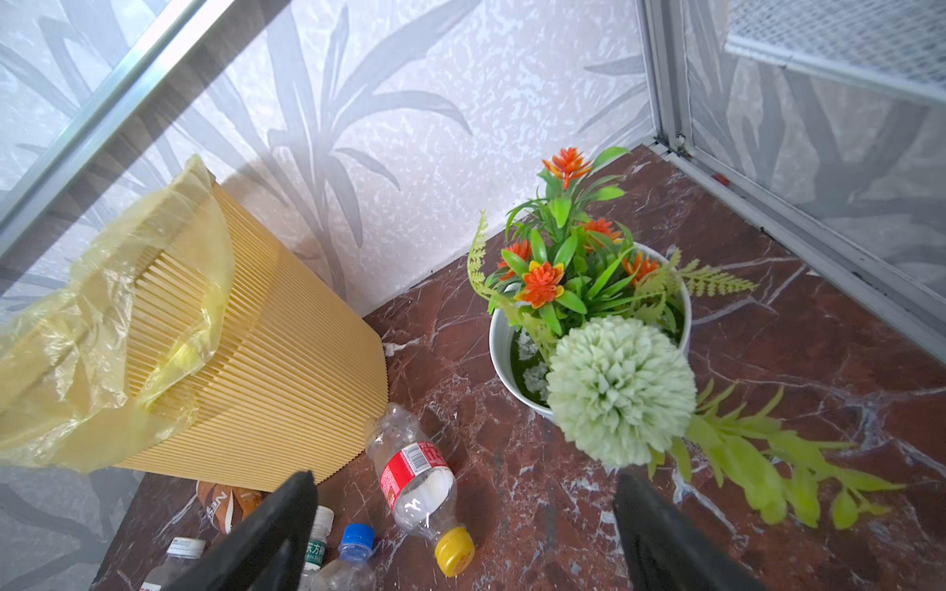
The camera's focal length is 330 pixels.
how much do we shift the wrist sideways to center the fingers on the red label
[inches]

Left 1.4 inches

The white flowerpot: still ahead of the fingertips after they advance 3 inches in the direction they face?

Yes

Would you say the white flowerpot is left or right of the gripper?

Right

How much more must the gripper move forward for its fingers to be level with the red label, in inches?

5.9 inches

